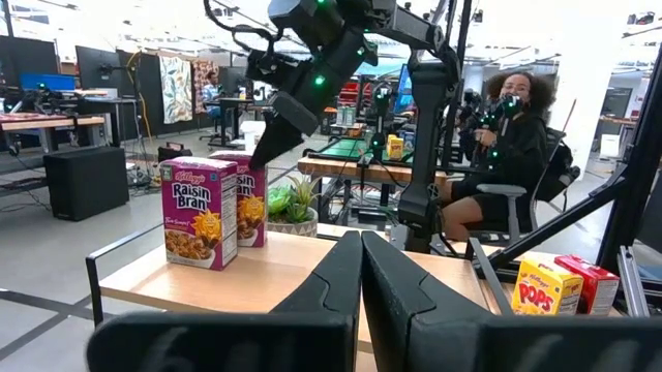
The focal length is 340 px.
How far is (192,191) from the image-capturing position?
369 mm

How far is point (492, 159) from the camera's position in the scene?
1.727 meters

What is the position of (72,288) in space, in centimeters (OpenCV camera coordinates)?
(-147.4, 56.7, 187.5)

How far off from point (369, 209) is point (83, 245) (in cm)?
211.0

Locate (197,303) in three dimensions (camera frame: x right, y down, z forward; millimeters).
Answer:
(-136, 114, 332)

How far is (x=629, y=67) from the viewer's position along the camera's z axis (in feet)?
14.257

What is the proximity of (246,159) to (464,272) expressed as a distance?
309 millimetres

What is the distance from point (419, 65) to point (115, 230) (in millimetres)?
2810

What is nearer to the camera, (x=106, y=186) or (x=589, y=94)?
(x=106, y=186)

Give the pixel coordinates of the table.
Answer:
[440, 271]

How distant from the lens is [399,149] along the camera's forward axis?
1803mm

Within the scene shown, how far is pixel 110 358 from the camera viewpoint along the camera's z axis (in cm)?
3.6

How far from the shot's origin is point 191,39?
4.670 m

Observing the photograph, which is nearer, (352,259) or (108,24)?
(352,259)

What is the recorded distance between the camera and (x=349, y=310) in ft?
0.190

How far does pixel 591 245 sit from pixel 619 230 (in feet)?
8.237

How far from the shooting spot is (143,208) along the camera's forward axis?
3.131m

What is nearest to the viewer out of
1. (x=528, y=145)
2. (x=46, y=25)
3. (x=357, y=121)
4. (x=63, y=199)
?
(x=528, y=145)
